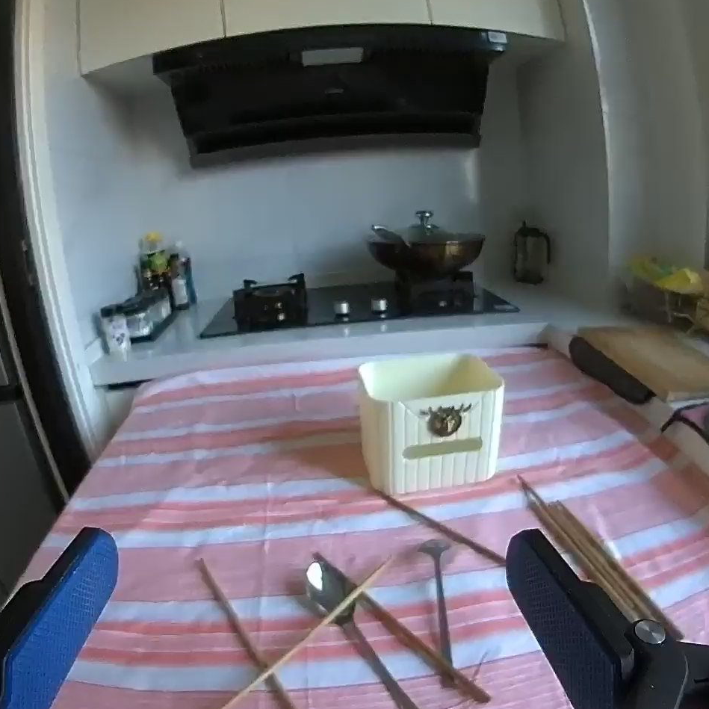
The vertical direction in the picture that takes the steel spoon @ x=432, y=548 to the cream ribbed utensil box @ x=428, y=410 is up.
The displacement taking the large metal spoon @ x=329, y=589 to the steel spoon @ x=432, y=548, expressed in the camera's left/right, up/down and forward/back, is 10.9 cm right, 2.1 cm up and 4.8 cm forward.
